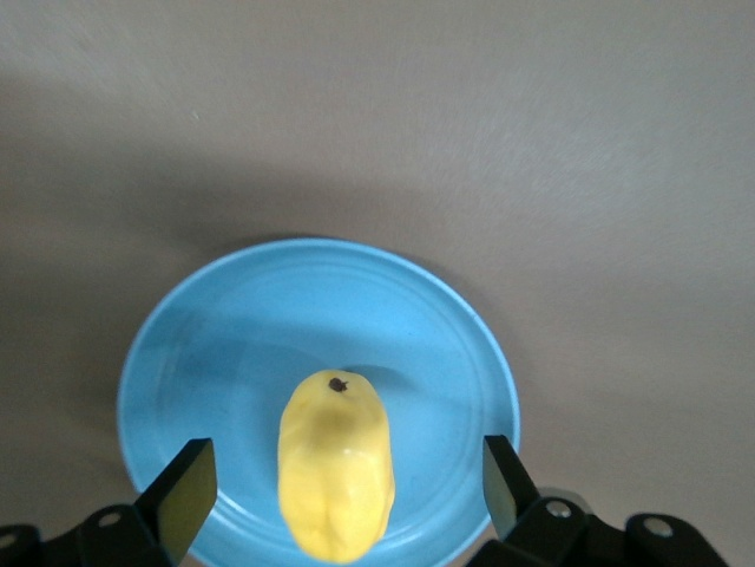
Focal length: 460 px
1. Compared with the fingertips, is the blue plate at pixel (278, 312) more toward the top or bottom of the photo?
Top
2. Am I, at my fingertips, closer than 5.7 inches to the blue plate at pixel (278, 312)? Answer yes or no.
Yes
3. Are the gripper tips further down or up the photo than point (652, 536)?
Up
